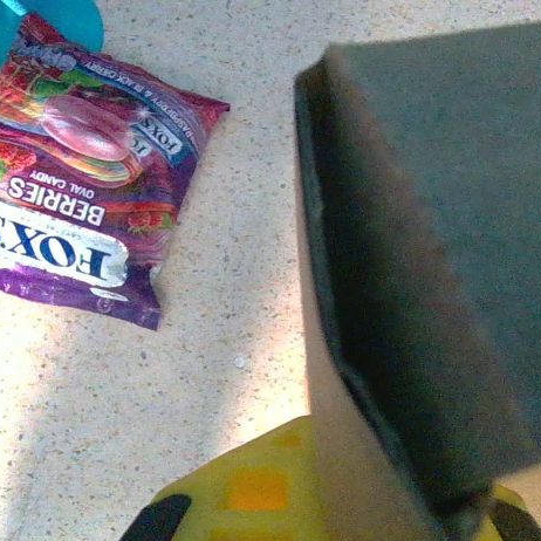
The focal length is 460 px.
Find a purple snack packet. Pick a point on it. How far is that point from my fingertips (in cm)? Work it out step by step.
Where the fingertips would meet: pixel (336, 447), depth: about 9.3 cm
Purple snack packet: pixel (73, 164), depth: about 25.8 cm
Ahead = object depth - fingertip depth = 25.8 - 9.3 = 16.5 cm
Right of the fingertips: about -14.8 cm
Down from the fingertips: about -10.0 cm
Straight-line distance = sqrt(ahead^2 + right^2 + down^2) = sqrt(16.5^2 + (-14.8)^2 + (-10.0)^2) = 24.3 cm
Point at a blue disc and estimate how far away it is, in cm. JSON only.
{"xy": [55, 18], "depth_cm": 28.6}
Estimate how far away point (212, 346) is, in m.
0.311
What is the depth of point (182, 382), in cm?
30.9
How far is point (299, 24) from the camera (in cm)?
30.9
